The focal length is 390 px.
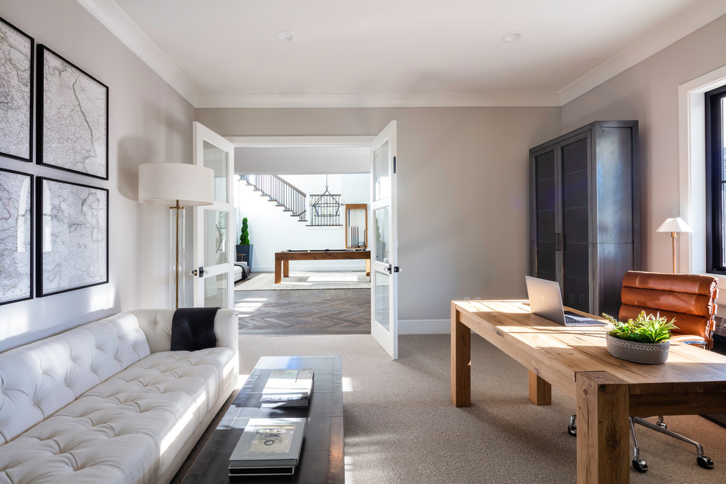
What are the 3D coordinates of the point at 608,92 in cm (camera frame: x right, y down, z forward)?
(240, -146, 377)

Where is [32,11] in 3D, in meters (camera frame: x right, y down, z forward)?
(-1.78, -1.24, 2.08)

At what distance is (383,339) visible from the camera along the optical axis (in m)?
3.95

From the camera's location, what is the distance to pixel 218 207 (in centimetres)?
391

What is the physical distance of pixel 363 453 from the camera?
2039mm

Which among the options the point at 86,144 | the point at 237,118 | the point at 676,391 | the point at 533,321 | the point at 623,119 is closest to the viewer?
the point at 676,391

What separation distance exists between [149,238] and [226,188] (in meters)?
1.11

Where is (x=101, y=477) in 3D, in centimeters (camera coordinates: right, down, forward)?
(-84, 75, 123)

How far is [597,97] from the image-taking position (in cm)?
393

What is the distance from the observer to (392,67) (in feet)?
12.3

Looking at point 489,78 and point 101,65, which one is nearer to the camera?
point 101,65

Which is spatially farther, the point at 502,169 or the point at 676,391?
the point at 502,169

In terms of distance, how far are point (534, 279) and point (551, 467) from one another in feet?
3.06

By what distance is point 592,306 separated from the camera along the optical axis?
3.39 m

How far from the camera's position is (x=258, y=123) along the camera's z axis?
4.48 meters

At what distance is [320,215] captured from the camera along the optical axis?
12.4 m

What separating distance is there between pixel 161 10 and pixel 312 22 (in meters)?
1.08

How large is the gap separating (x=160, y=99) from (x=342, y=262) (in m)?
8.97

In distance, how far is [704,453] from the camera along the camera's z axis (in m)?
1.97

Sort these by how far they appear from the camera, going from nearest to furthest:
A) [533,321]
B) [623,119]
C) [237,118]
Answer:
1. [533,321]
2. [623,119]
3. [237,118]

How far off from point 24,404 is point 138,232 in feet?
5.59

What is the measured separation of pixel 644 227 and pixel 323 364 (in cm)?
298
